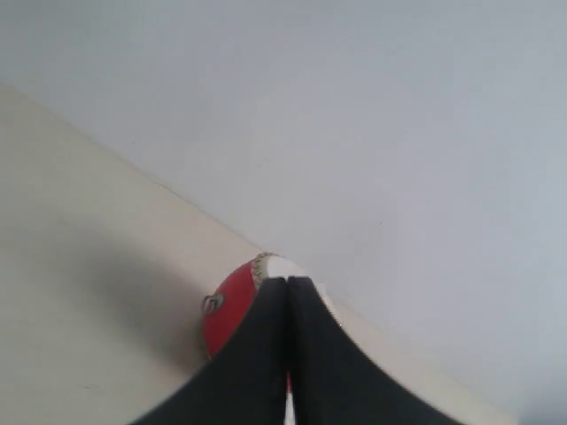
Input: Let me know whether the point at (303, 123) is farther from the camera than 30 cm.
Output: Yes
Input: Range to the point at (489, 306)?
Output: 86.8 cm
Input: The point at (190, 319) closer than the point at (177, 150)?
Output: Yes
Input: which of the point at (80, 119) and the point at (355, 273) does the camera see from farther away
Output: The point at (355, 273)
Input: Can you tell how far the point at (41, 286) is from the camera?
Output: 38.1 cm
